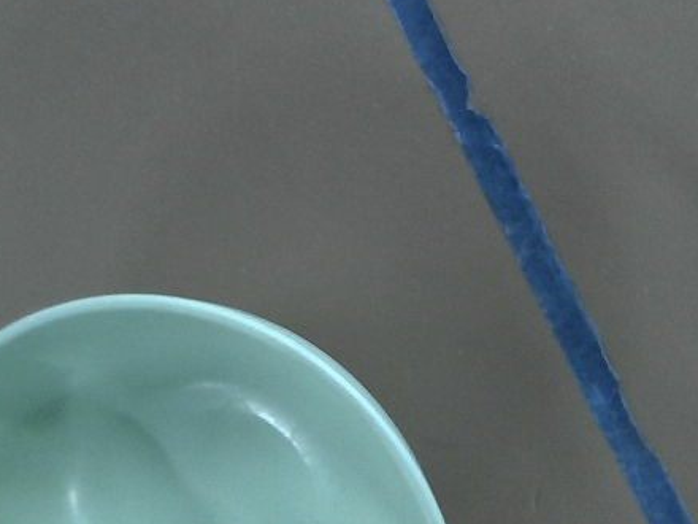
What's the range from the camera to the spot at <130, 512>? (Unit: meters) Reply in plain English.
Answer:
It's about 0.202 m away.
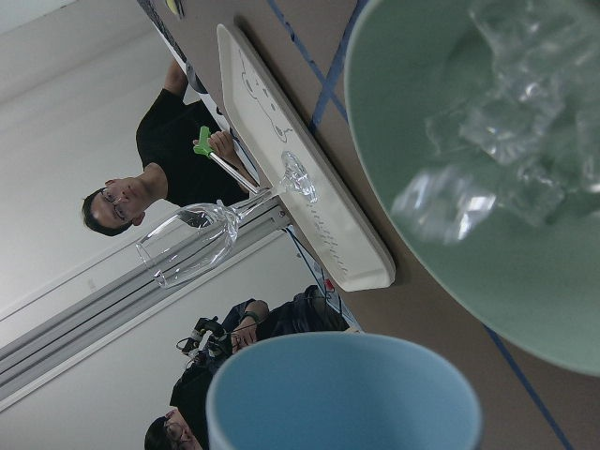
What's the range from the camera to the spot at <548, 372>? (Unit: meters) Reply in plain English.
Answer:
It's about 0.274 m away.
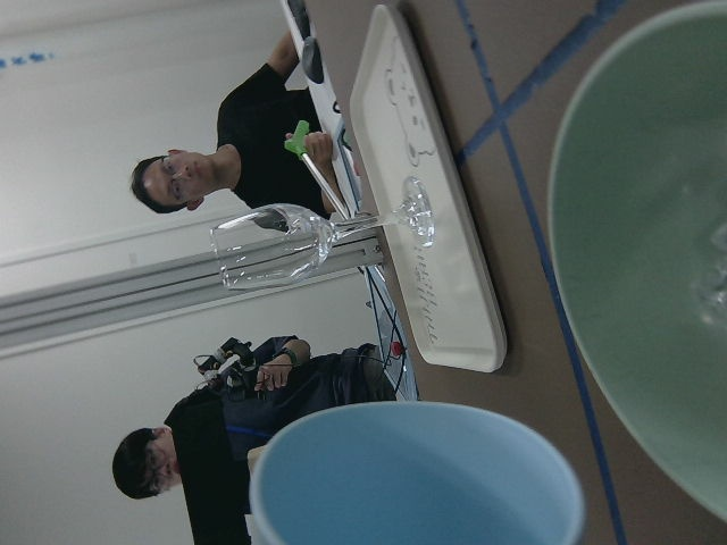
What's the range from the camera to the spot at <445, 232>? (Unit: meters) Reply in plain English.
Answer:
It's about 0.463 m away.
